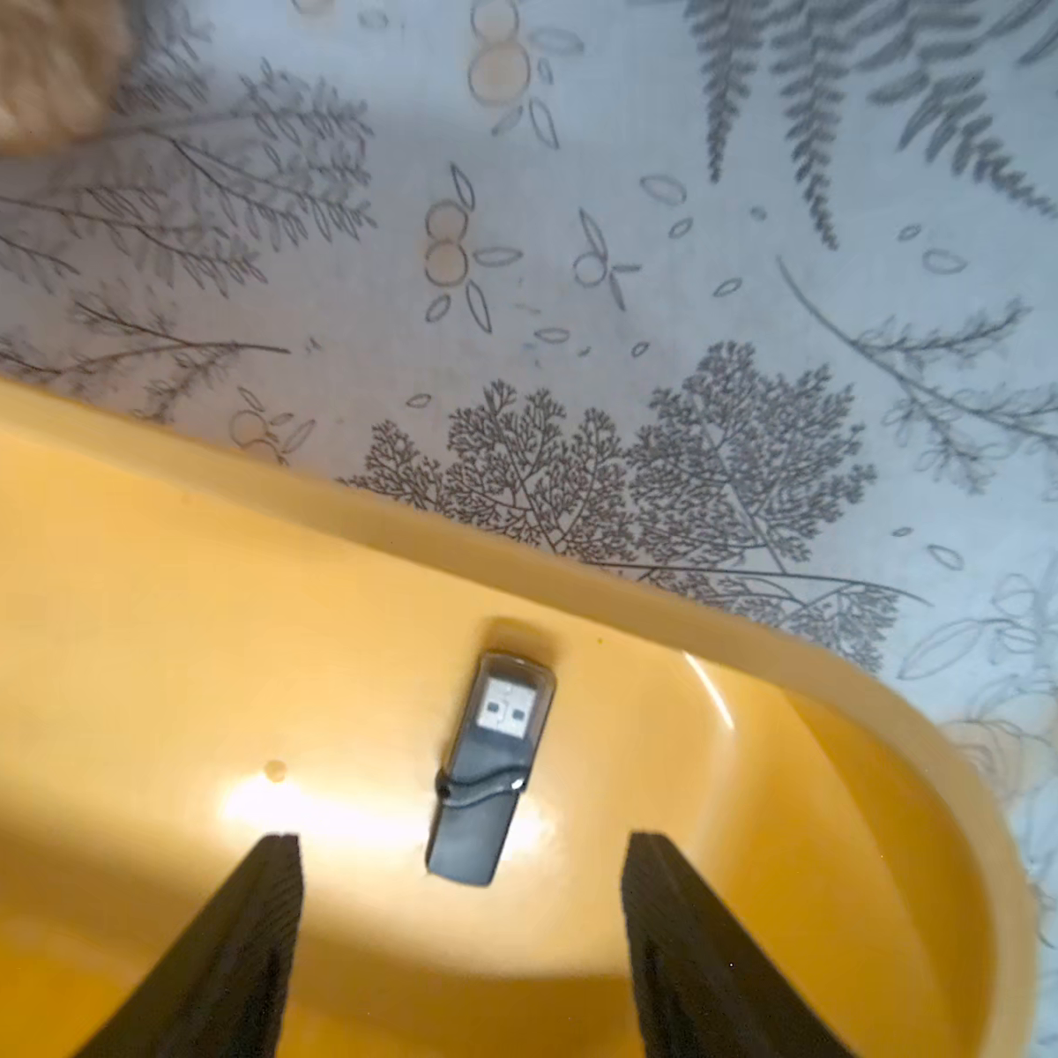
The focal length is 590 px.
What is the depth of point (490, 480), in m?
0.14
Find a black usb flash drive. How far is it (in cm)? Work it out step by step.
Pixel: (479, 784)
Opposite edges: (446, 878), (526, 659)
Apparent span = sqrt((526 - 446)**2 + (878 - 659)**2) = 233 px
Physical span ~ 5.5 cm
Distance = focal length * physical span / apparent span = 590 * 5.5 / 233 = 13.9 cm
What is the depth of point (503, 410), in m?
0.14
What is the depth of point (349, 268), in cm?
13.3
